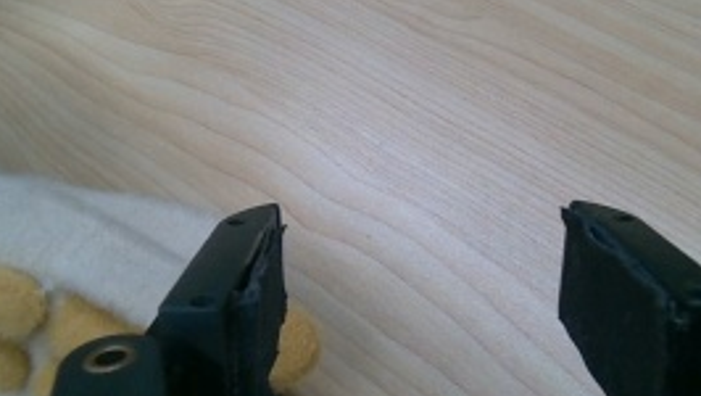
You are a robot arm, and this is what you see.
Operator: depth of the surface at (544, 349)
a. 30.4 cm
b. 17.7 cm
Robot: b
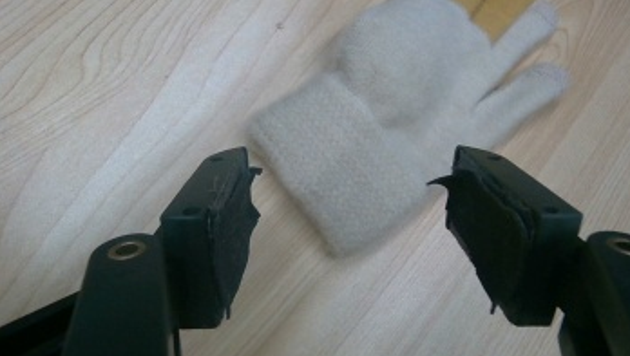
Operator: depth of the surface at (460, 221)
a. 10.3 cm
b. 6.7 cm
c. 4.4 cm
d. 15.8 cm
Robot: a
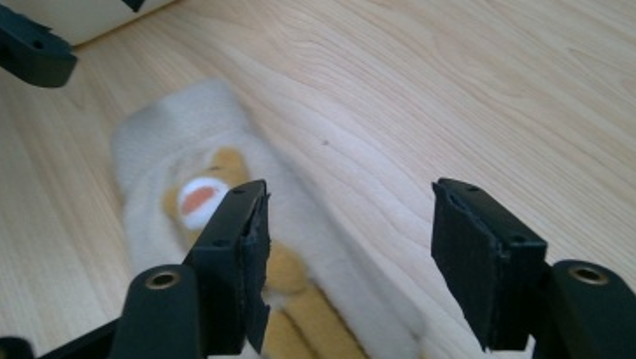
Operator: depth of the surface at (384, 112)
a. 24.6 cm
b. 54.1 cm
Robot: a
